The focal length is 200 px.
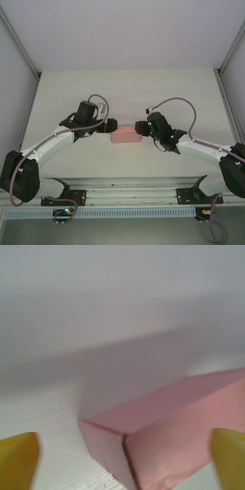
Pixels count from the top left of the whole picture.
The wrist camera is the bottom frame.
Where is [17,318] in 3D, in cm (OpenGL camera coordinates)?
(-10.1, 4.7, -18.8)

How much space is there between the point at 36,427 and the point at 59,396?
0.111 ft

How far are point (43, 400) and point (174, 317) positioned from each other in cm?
20.4

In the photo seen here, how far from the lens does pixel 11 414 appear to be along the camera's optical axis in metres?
0.174

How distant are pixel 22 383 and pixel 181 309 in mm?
231

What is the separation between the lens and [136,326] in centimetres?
25.1

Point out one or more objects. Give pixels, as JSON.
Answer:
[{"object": "box", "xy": [185, 423]}]

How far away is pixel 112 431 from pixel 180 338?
195 mm

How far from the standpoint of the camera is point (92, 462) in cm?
20.0

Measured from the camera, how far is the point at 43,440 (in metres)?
0.183

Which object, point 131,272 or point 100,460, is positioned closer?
point 100,460

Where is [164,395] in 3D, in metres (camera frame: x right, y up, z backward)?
(0.042, -0.028, -0.201)

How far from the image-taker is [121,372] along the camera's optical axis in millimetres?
231

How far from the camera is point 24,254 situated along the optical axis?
0.201 m

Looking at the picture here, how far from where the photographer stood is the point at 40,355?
0.193m

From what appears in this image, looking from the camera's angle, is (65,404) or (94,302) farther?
(94,302)

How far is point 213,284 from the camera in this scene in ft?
1.110

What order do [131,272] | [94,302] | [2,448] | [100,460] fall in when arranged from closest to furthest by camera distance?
[2,448] < [100,460] < [94,302] < [131,272]
